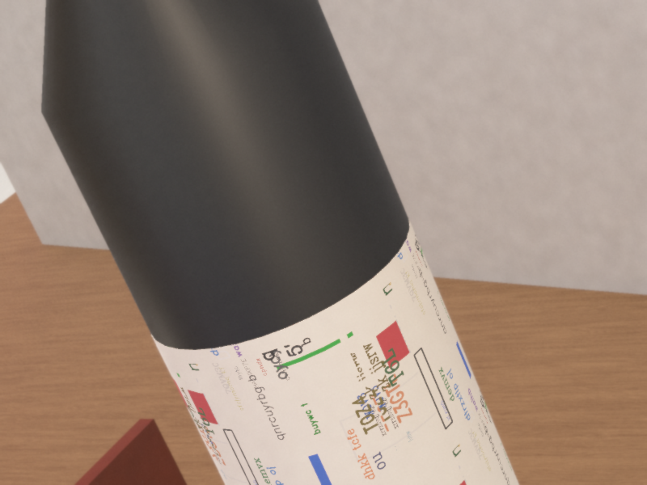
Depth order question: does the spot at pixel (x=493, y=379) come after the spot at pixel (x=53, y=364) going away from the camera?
No.
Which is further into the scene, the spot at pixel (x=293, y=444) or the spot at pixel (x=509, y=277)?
The spot at pixel (x=509, y=277).
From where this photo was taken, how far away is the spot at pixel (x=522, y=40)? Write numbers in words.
Three hundred fifty-seven centimetres.
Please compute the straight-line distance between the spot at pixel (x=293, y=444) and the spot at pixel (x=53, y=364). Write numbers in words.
Four hundred forty centimetres.
